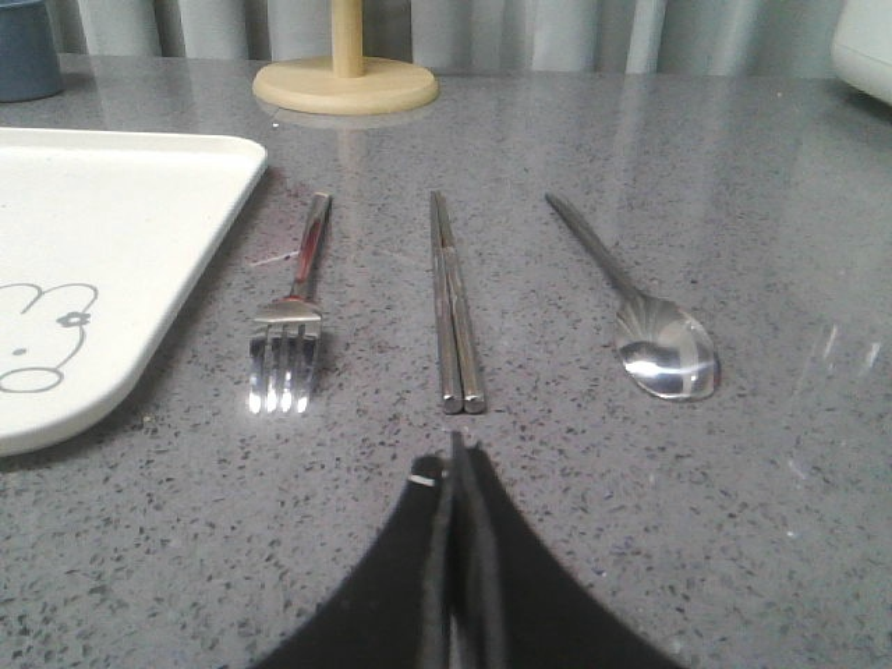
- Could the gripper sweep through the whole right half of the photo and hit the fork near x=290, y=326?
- No
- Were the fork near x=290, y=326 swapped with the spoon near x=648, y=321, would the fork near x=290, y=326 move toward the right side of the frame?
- Yes
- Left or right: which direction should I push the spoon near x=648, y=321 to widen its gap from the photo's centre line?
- Right
